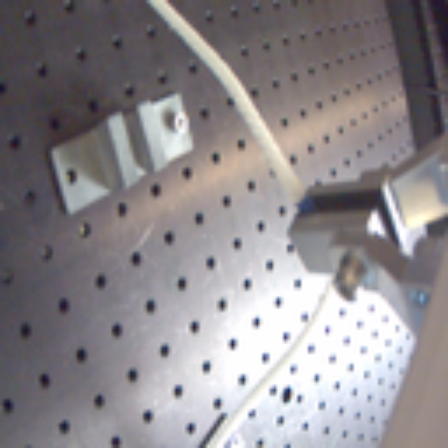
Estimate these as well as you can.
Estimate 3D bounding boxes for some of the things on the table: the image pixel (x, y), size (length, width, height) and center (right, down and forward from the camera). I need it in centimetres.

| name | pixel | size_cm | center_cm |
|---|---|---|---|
| gray metal bracket | [124, 148] | [8.8, 3.1, 2.8] | [-5.2, -3.3, 20.3] |

